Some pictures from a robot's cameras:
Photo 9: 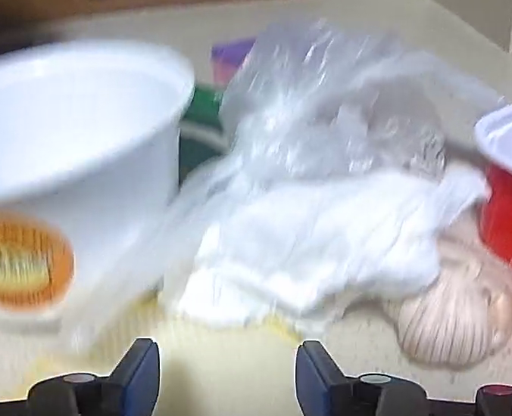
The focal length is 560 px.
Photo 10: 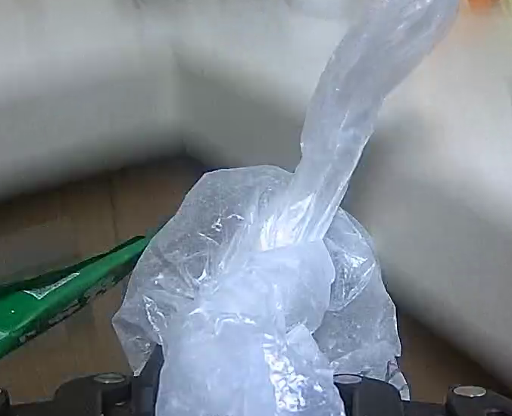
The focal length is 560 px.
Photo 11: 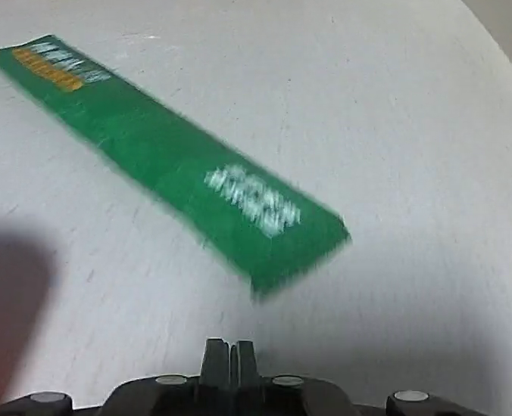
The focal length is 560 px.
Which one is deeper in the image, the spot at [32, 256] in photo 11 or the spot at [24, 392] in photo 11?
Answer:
The spot at [32, 256] in photo 11 is further away.
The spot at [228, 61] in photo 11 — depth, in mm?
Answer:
I'd estimate 333 mm.
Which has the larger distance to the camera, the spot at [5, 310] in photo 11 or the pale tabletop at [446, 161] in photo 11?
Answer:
The more distant is the pale tabletop at [446, 161] in photo 11.
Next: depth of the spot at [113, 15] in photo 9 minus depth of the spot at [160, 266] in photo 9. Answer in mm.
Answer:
By about 379 mm.
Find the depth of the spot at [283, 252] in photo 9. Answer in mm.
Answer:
It's about 204 mm away.
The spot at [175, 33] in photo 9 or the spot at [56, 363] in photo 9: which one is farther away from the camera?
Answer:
Farther: the spot at [175, 33] in photo 9
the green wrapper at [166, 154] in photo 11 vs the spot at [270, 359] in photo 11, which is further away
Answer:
That's the green wrapper at [166, 154] in photo 11.
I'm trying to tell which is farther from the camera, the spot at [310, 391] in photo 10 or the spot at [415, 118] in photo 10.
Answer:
The spot at [415, 118] in photo 10 is farther.
